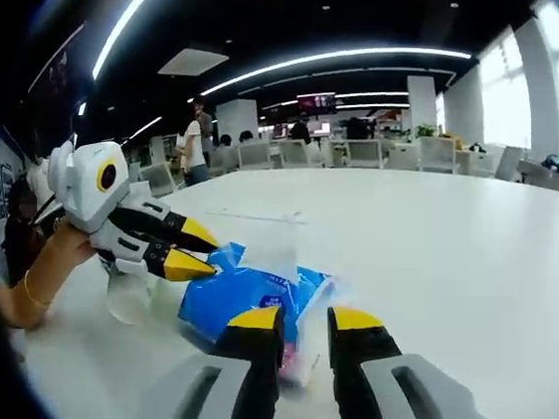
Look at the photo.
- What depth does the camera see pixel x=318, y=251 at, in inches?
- I'd say 11.7 inches.
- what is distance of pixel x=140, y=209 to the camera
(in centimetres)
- Estimated at 19.4 centimetres.
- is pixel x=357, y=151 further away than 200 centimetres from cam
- Yep.
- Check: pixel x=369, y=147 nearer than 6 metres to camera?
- Yep.
